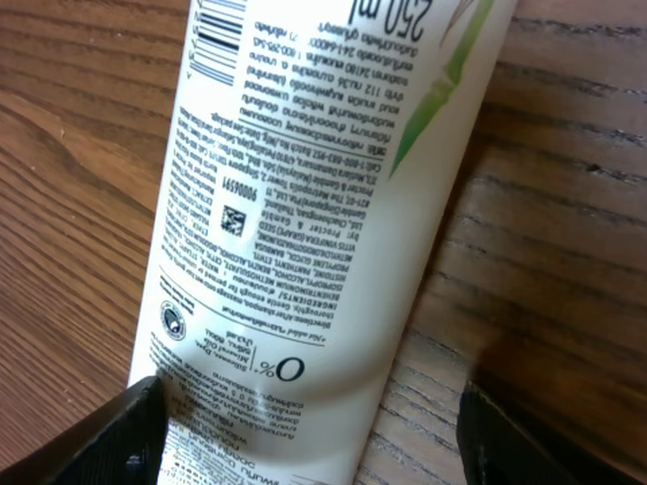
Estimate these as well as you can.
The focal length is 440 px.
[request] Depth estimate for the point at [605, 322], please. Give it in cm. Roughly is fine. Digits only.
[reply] 9
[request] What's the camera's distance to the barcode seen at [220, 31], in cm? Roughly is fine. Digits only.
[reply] 6
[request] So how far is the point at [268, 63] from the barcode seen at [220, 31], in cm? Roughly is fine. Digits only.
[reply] 1
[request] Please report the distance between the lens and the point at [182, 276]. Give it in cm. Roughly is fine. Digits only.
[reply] 8
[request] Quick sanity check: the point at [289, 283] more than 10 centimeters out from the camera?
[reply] no
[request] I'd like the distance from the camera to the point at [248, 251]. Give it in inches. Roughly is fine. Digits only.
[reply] 3
